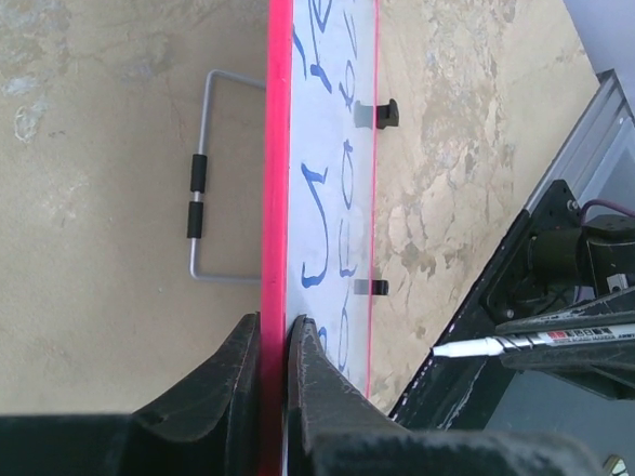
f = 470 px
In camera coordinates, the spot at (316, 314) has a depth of 15.9 cm.
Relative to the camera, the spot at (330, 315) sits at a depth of 18.0 cm.
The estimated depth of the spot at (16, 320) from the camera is 27.3 cm.
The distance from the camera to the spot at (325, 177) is 16.9 cm.
